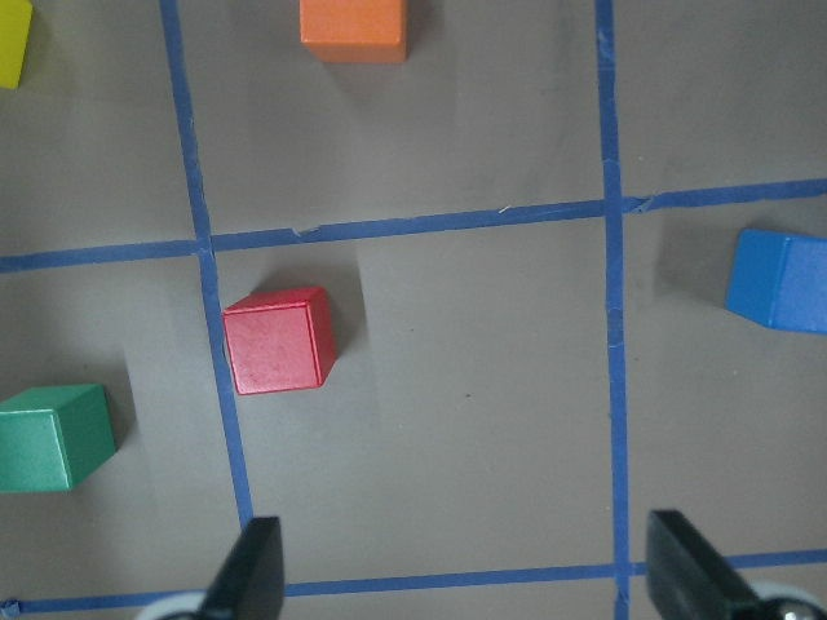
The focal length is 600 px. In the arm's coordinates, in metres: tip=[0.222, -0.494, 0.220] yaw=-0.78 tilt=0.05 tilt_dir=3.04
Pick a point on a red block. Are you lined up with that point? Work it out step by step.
Red block: at (279, 332)
Going straight down, the gripper lands at: (448, 354)
Offset right in the image ≈ -0.092 m
Offset up in the image ≈ 0.025 m
Image right, in the arm's axes = (cos(yaw), sin(yaw)) = (cos(-0.78), sin(-0.78)) = (0.711, -0.703)
Image up, in the arm's axes = (-sin(yaw), cos(yaw)) = (0.703, 0.711)
Move = offset right · image right + offset up · image up = -0.092 · (0.711, -0.703) + 0.025 · (0.703, 0.711) = (-0.048, 0.082) m
Goal = tip + move = (0.222, -0.494) + (-0.048, 0.082) = (0.174, -0.412) m
Distance to move = √((-0.048)² + 0.082²) = 0.095 m
Lined up (within 0.02 m)? 0.095 ≥ 0.02, so no
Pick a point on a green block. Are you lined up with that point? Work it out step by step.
Green block: at (56, 429)
Going straight down, the gripper lands at: (448, 354)
Offset right in the image ≈ -0.223 m
Offset up in the image ≈ -0.029 m
Image right, in the arm's axes = (cos(yaw), sin(yaw)) = (cos(-0.78), sin(-0.78)) = (0.711, -0.703)
Image up, in the arm's axes = (-sin(yaw), cos(yaw)) = (0.703, 0.711)
Move = offset right · image right + offset up · image up = -0.223 · (0.711, -0.703) + (-0.029) · (0.703, 0.711) = (-0.179, 0.136) m
Goal = tip + move = (0.222, -0.494) + (-0.179, 0.136) = (0.043, -0.358) m
Distance to move = √((-0.179)² + 0.136²) = 0.225 m
Lined up (within 0.02 m)? 0.225 ≥ 0.02, so no
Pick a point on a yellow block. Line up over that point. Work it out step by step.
Yellow block: at (18, 25)
Going straight down, the gripper lands at: (448, 354)
Offset right in the image ≈ -0.237 m
Offset up in the image ≈ 0.196 m
Image right, in the arm's axes = (cos(yaw), sin(yaw)) = (cos(-0.78), sin(-0.78)) = (0.711, -0.703)
Image up, in the arm's axes = (-sin(yaw), cos(yaw)) = (0.703, 0.711)
Move = offset right · image right + offset up · image up = -0.237 · (0.711, -0.703) + 0.196 · (0.703, 0.711) = (-0.031, 0.306) m
Goal = tip + move = (0.222, -0.494) + (-0.031, 0.306) = (0.191, -0.188) m
Distance to move = √((-0.031)² + 0.306²) = 0.308 m
Already lined up (within 0.02 m)? 0.308 ≥ 0.02, so no
